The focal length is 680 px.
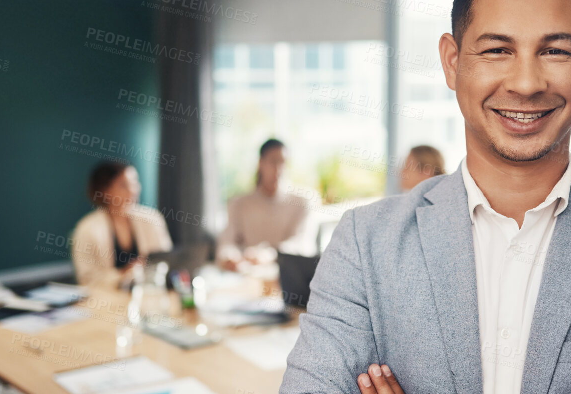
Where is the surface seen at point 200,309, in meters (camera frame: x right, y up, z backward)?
(-0.41, -0.54, -3.30)

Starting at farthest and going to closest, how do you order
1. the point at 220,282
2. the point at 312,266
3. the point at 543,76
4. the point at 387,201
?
1. the point at 220,282
2. the point at 312,266
3. the point at 387,201
4. the point at 543,76

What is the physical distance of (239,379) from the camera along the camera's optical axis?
248 cm

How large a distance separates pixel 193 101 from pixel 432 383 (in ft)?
21.1

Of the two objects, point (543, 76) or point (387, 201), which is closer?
point (543, 76)

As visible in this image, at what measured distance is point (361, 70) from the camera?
6.37 metres

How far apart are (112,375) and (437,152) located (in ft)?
8.17

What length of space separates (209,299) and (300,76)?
3912 mm

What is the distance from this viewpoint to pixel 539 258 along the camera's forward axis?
1.27 meters

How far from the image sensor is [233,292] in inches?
146

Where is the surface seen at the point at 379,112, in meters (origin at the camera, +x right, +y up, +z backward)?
(0.85, 0.75, -6.08)

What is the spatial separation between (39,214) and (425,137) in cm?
388

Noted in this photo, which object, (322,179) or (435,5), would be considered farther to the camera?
(322,179)

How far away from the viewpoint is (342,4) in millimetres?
6076

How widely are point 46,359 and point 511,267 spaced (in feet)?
6.87

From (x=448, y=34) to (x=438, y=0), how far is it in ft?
14.7

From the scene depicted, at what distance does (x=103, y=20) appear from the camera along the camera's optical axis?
24.1 ft

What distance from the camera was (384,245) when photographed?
4.27 feet

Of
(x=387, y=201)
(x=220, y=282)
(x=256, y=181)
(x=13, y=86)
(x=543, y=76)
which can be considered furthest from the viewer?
(x=13, y=86)

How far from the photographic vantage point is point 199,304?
3366 millimetres

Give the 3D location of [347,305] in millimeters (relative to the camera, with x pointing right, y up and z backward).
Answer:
(117, -207, -1283)

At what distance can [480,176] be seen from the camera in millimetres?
1295
